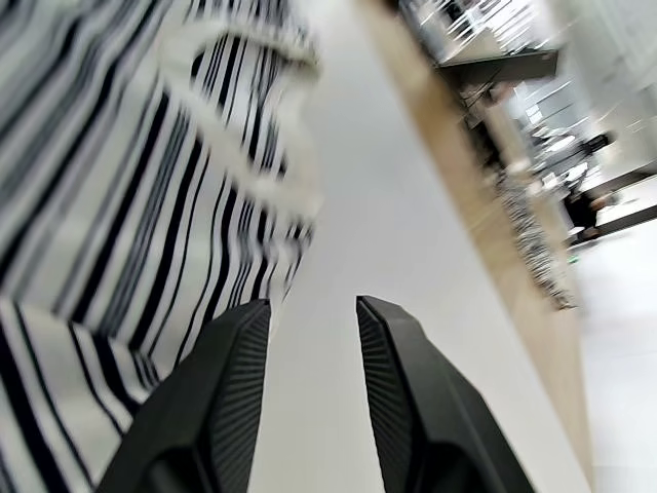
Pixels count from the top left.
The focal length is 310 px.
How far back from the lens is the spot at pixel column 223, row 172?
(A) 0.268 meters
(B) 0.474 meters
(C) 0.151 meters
C
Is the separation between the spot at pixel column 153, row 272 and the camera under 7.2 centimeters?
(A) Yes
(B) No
B
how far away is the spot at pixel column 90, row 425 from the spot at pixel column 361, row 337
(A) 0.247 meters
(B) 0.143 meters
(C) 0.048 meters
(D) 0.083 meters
D
